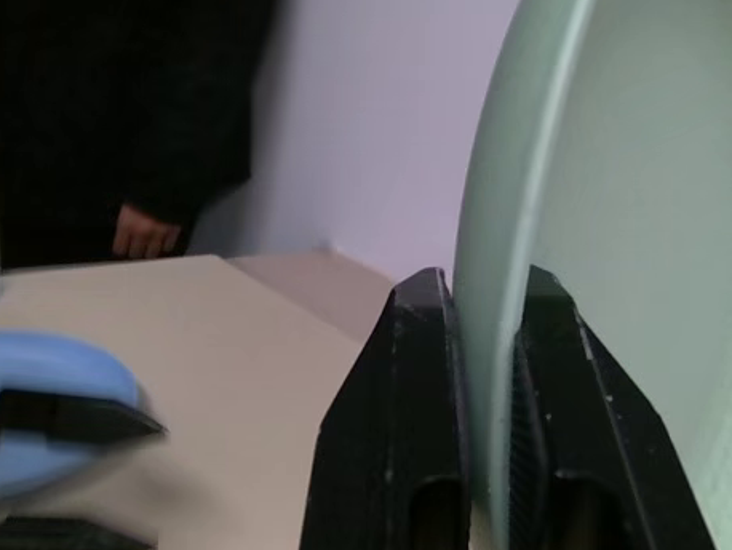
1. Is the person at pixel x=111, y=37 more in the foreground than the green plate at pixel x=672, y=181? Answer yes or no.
no
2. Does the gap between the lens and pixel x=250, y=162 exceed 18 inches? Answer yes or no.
yes
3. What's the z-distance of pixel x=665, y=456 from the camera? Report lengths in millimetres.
61 millimetres
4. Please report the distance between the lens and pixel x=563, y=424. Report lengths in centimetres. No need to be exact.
6 centimetres
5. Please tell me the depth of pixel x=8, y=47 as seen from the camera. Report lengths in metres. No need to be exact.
0.93 metres
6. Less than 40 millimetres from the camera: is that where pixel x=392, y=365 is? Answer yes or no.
no
